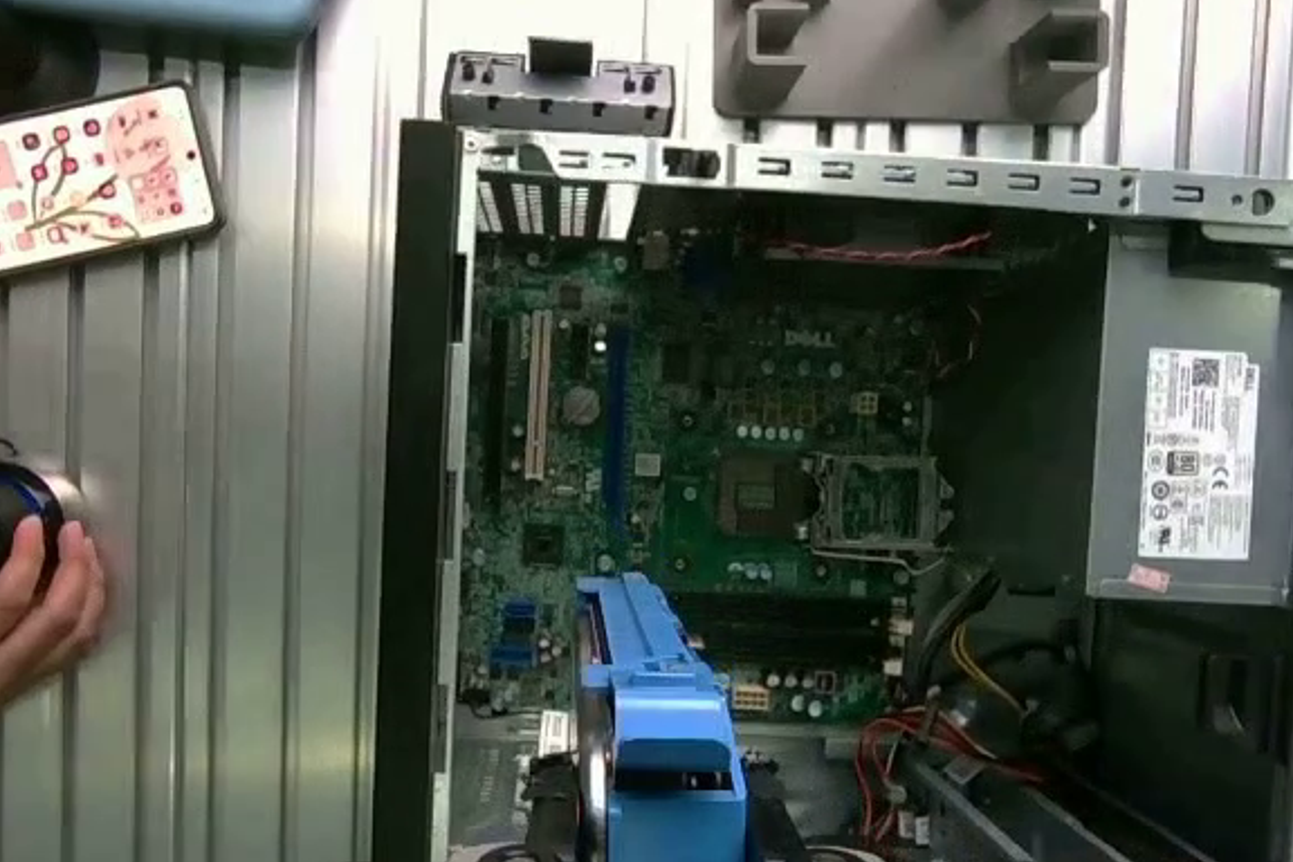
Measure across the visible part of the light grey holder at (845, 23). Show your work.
Actual size ≈ 19.2 cm
Edge pixels: (717, 25), (1107, 25)
Size in pixels = 1107 - 717 = 390 px
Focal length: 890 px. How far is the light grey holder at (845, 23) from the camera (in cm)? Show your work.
Distance = focal length · actual size / size in pixels = 890 · 19.2 / 390 = 43.8 cm
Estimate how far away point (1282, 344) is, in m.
0.33
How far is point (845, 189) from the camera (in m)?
0.30
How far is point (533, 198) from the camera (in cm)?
37.7
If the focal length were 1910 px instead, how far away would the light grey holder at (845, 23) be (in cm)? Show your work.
Distance = focal length · actual size / size in pixels = 1910 · 19.2 / 390 = 94.0 cm
